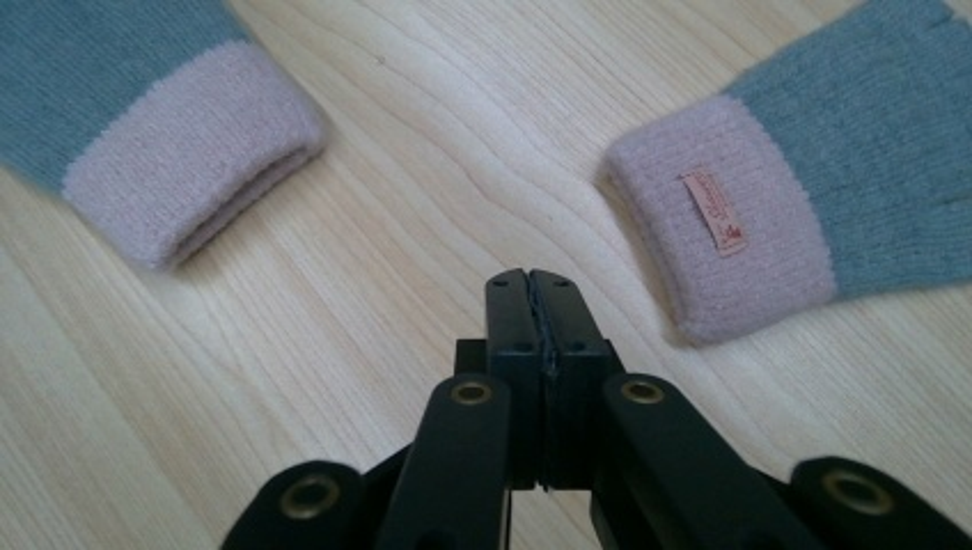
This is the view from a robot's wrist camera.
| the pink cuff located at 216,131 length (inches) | 3.3 |
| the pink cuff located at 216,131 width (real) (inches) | 2.1 |
